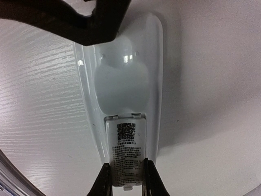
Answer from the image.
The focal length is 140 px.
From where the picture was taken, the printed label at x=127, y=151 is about 8.3 centimetres away.
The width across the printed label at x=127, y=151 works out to 2.3 centimetres.
